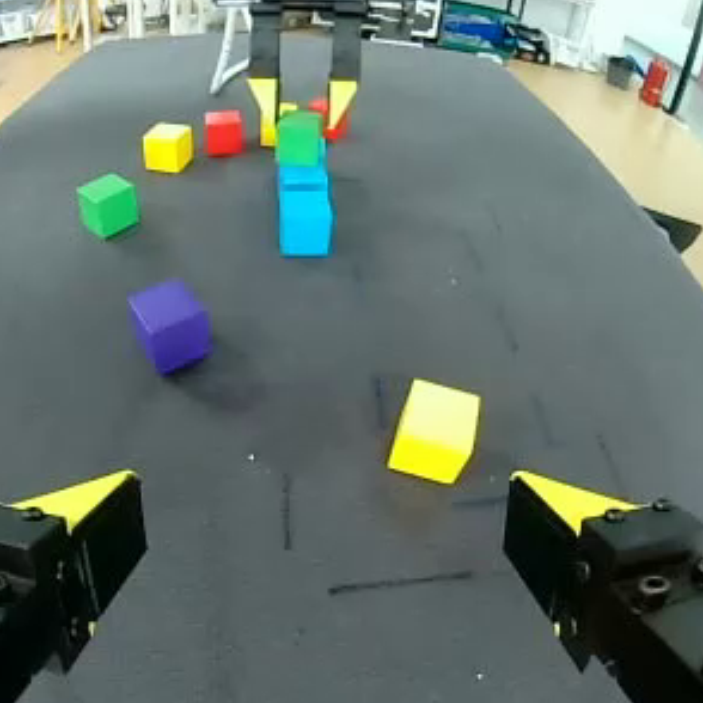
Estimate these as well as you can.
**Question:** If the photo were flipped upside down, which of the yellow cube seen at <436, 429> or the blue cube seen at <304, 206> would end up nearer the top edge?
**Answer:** the yellow cube

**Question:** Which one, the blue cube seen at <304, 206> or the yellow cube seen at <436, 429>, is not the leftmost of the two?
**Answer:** the yellow cube

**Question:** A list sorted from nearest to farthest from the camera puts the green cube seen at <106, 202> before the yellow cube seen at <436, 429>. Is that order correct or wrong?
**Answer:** wrong

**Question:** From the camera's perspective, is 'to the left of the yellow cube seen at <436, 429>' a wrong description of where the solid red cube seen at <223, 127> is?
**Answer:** no

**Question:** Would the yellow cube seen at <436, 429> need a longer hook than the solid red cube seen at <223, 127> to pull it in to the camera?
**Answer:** no

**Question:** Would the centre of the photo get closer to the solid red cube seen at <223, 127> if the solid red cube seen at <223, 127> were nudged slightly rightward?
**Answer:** yes

